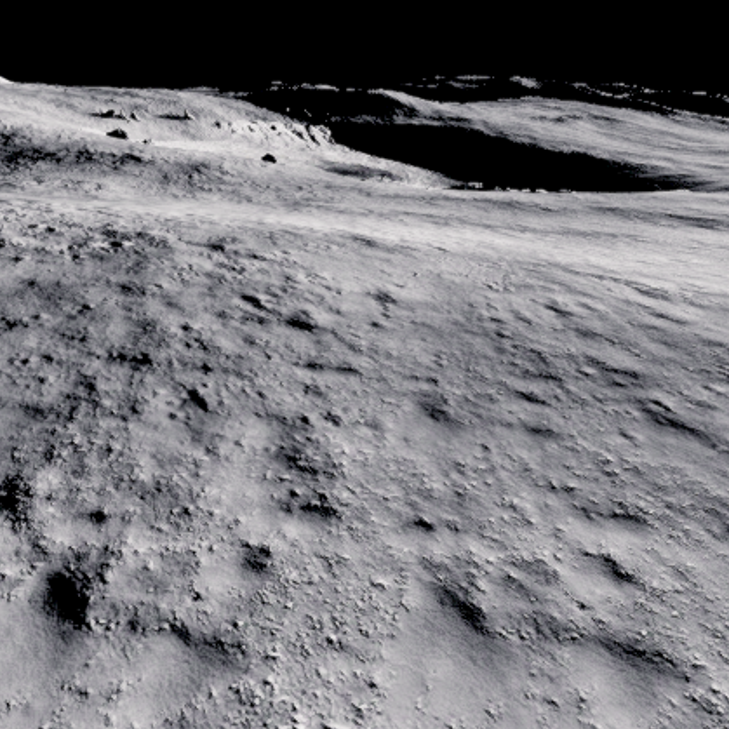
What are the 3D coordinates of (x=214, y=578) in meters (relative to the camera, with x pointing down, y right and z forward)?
(2.30, -1.62, 6.70)

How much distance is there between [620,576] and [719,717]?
1.63 meters

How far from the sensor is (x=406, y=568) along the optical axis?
6798 mm

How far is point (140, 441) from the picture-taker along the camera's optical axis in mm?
9135

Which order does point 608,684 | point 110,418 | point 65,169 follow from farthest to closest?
1. point 65,169
2. point 110,418
3. point 608,684

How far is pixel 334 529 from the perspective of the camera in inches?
291

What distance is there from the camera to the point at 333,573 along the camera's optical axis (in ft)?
22.1

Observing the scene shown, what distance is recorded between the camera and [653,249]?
31.1 metres

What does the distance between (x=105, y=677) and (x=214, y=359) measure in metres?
6.80

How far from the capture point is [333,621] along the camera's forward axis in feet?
20.2

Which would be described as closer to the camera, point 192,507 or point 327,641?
point 327,641

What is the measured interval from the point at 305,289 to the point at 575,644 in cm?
1190

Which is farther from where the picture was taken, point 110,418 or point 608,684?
point 110,418

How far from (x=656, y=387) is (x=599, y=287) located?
7.60m

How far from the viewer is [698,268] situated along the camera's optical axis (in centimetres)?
2281

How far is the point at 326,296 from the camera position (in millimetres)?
15474

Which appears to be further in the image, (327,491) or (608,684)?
(327,491)

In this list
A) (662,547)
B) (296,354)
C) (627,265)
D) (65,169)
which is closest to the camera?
(662,547)

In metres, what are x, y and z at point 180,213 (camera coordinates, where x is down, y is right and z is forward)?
(-8.61, -10.18, 31.09)

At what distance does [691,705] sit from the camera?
5247 mm

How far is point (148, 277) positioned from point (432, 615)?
13.4 metres

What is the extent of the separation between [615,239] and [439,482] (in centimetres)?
3346

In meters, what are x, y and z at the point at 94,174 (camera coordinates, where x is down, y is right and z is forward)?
(-20.62, -28.64, 59.83)
